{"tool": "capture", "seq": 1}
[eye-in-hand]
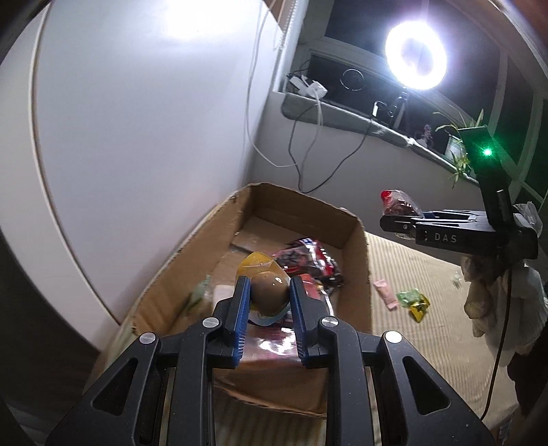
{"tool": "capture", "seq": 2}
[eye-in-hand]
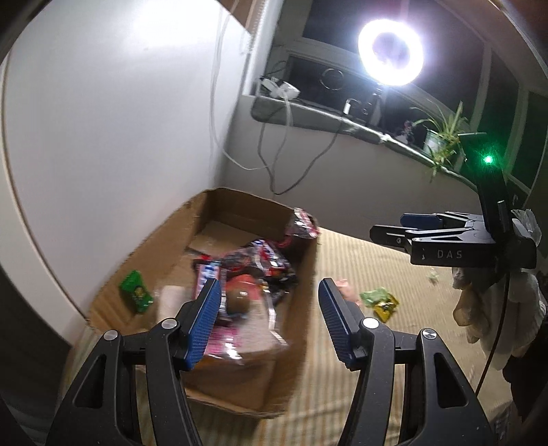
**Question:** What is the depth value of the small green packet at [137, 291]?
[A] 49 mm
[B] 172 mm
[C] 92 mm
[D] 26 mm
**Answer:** [B]

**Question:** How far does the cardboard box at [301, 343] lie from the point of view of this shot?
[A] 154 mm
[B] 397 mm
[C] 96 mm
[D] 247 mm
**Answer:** [A]

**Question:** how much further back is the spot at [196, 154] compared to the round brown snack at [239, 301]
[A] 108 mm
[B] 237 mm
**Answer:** [B]

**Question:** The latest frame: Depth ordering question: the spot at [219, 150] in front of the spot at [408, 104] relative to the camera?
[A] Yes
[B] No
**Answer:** [A]

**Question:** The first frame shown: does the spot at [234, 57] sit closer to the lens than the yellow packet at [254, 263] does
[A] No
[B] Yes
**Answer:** [A]

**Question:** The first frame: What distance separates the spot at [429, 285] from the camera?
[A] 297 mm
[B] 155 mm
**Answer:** [A]

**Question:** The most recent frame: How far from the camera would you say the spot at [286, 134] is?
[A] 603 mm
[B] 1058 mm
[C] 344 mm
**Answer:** [A]

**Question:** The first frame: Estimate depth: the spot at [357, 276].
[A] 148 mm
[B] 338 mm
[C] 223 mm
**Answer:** [C]

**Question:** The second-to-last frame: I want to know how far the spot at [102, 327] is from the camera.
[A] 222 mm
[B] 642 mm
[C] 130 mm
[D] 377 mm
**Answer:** [C]

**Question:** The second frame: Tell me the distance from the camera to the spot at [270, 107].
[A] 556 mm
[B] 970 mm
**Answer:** [A]

